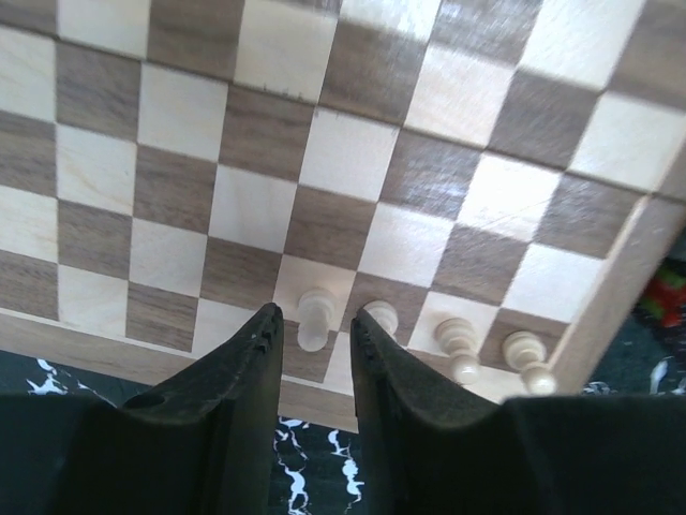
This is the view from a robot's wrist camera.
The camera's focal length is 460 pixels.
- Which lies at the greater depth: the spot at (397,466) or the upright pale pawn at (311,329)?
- The upright pale pawn at (311,329)
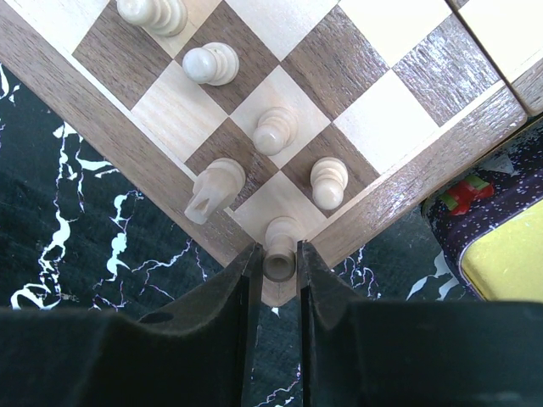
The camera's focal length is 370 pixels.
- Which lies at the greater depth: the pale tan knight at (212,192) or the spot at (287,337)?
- The spot at (287,337)
